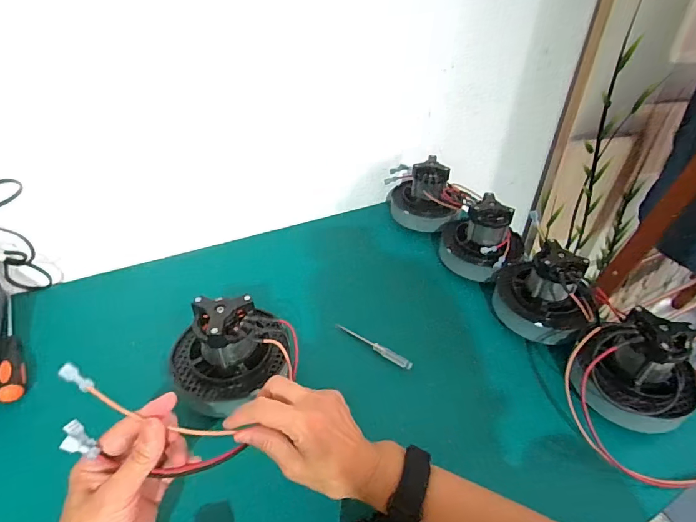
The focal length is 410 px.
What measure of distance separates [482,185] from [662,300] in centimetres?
156.4

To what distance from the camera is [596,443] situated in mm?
399

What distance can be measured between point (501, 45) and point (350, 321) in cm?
57.2

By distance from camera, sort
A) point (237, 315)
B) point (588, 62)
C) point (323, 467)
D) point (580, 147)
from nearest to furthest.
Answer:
point (323, 467) → point (237, 315) → point (588, 62) → point (580, 147)

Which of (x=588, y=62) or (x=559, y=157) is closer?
(x=588, y=62)

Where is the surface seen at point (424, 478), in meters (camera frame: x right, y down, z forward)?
(0.063, 0.179, 0.329)

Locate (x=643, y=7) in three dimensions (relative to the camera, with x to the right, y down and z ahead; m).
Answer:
(0.562, -0.482, 0.735)

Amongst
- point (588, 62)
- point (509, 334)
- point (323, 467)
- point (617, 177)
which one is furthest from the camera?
point (617, 177)

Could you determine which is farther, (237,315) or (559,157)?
(559,157)

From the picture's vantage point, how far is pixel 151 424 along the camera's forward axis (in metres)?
0.305

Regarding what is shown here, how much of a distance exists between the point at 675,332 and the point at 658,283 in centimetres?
175.6

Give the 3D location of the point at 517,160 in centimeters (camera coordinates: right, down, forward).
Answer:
(39.3, -23.3, 91.4)

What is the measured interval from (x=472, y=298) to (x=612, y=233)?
2.689 ft

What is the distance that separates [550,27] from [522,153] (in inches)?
10.17

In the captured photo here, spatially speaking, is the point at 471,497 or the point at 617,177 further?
the point at 617,177

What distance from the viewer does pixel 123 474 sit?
0.293m

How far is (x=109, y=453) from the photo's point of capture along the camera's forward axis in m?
0.307

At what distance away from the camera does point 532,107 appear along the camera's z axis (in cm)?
83.4

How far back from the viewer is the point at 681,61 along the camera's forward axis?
864mm

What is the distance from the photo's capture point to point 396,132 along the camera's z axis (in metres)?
0.739

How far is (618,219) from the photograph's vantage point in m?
1.118

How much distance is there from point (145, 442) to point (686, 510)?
1531mm

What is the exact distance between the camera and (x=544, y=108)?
0.863 m
